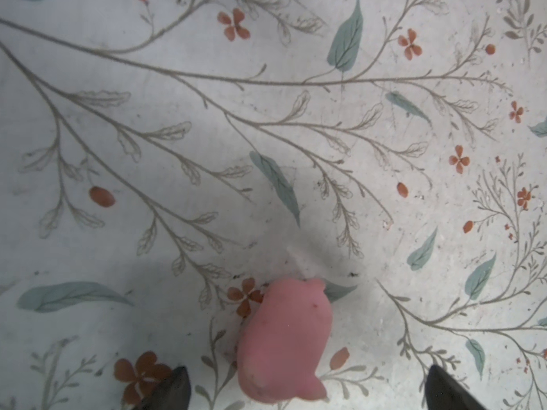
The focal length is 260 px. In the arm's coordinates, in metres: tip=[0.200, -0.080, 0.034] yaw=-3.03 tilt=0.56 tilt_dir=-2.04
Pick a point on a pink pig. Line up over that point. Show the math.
Pink pig: at (287, 331)
Where the gripper would land: (305, 383)
Error right in the image ≈ -0.006 m
Error up in the image ≈ 0.019 m
Image right, in the arm's axes = (cos(yaw), sin(yaw)) = (cos(-3.03), sin(-3.03)) = (-0.994, -0.111)
Image up, in the arm's axes = (-sin(yaw), cos(yaw)) = (0.111, -0.994)
Move = error right · image right + error up · image up = -0.006 · (-0.994, -0.111) + 0.019 · (0.111, -0.994) = (0.008, -0.018) m
New position = tip + move = (0.200, -0.080) + (0.008, -0.018) = (0.208, -0.098) m
Distance to move = √(0.008² + (-0.018)²) = 0.01970 m
Lined up before the move (within 0.02 m)? 0.01970 < 0.02, so yes
